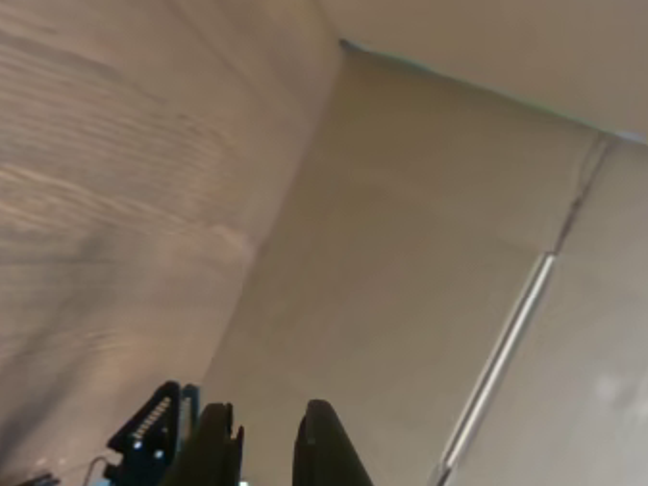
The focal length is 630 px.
Compute the depth of the spot at (272, 367) in camera coordinates. Answer in mm. Number only.
1143
What's the spatial distance between the spot at (370, 121) and the spot at (527, 254) in mm? Number only.
346
Camera distance of the spot at (527, 254) in mm? Number only.
1044
Taking 2000 millimeters as the threshold, is the spot at (441, 227) beyond it from the camera? Reply YES or NO.
NO
Of the two, the spot at (370, 121) and the spot at (129, 469), which one is farther back?
spot at (370, 121)
